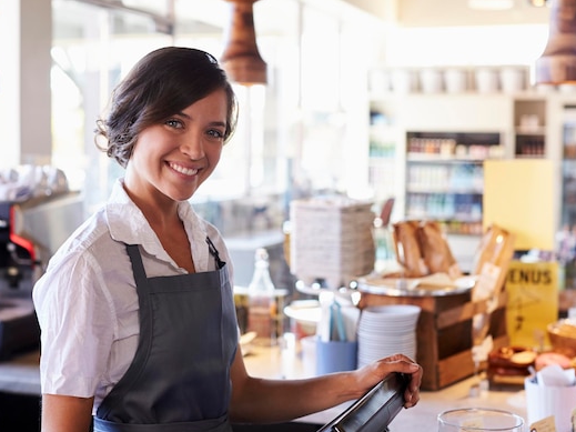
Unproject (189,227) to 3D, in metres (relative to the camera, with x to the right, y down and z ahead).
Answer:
(-0.22, 0.02, 2.06)

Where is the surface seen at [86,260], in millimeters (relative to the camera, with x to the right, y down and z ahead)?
(-381, 84, 1784)

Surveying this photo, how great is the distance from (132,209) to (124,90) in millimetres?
240

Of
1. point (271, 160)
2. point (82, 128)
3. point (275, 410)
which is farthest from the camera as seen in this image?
point (271, 160)

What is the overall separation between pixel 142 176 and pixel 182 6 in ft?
19.8

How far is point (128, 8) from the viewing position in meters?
6.37

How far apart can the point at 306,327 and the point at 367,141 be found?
7535 mm

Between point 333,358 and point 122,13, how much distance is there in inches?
162

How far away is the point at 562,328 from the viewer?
326 centimetres

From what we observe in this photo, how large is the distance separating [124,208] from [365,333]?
1.16m

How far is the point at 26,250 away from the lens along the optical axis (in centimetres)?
335

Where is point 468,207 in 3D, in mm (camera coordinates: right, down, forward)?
(1986, -97, 10406)

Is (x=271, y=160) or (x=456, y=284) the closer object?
(x=456, y=284)

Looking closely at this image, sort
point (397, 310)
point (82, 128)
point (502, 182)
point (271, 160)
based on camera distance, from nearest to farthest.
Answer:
point (397, 310), point (502, 182), point (82, 128), point (271, 160)

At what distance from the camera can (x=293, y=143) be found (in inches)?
381

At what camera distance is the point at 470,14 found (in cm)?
1045

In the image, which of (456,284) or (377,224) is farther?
(377,224)

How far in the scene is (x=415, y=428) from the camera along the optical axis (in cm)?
258

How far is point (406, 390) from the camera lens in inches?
78.3

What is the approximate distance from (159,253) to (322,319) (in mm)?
1157

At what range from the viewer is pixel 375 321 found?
111 inches

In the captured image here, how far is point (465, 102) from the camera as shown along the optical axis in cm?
997

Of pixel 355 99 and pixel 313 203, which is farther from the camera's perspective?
pixel 355 99
